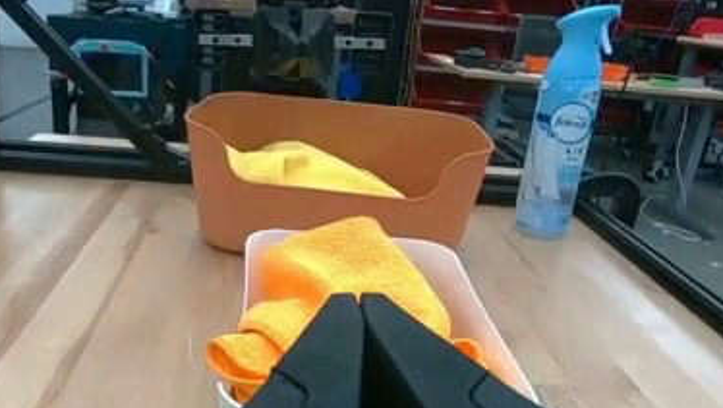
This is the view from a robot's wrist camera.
Checking: how far is point (611,250) from my camera right now, in cm? Reply in plain English.
Measured from the camera, point (611,250) is 69.1 cm away.
Determine whether point (263,178) is located at a distance greater than 130 cm from the camera. (yes/no)
no
Compare the depth of point (461,283) and point (484,362); which is closer to the camera? Reply in plain English.
Between point (461,283) and point (484,362), the one more in the foreground is point (484,362).
How far from the camera would you say point (356,221) is, in cm? Reply in plain English.
The range from the camera to point (356,221) is 40.7 cm.
How far from the camera would you say point (495,103) is, in cm? Reply in plain English.
The camera depth at point (495,103) is 346.6 cm.
